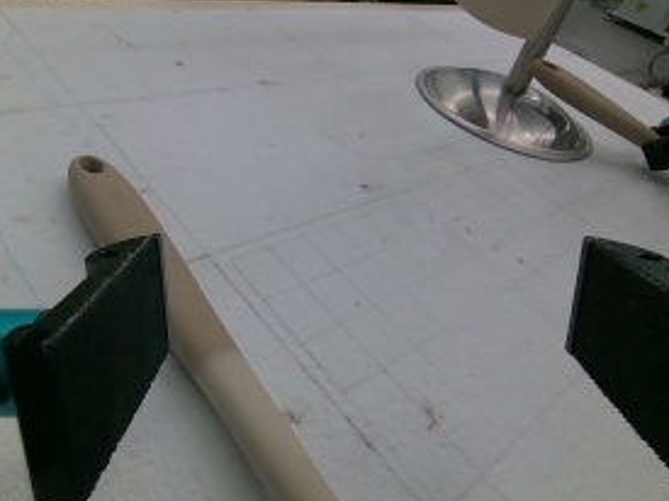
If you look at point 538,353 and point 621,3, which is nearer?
point 538,353

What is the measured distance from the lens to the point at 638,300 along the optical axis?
0.09m

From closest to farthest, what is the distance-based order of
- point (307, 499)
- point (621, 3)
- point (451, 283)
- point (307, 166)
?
point (307, 499)
point (451, 283)
point (307, 166)
point (621, 3)

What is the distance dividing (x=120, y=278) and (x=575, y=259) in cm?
26.4

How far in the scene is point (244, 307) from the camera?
0.20 metres

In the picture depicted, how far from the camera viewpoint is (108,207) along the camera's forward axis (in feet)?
0.64

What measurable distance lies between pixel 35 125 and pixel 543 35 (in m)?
0.34

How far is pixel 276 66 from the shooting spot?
37.4 cm

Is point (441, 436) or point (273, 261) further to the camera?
point (273, 261)

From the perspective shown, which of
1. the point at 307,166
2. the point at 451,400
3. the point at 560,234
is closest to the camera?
the point at 451,400

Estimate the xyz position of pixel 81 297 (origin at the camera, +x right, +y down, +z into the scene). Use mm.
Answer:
(-36, 7, 73)

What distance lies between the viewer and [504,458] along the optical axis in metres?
0.18

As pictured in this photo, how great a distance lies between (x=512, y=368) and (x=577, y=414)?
0.094ft

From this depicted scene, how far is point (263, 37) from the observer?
41.1cm

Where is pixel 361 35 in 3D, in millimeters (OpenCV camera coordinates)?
(24, -198, 482)

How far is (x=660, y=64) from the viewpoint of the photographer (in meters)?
3.35

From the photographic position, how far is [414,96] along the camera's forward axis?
405mm

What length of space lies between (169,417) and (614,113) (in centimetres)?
39.4

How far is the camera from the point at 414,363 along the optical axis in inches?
7.94

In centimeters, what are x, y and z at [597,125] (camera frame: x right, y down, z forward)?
(23.2, -11.1, 47.1)

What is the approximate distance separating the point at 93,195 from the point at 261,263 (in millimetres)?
71

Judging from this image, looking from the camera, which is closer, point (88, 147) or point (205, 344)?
point (205, 344)
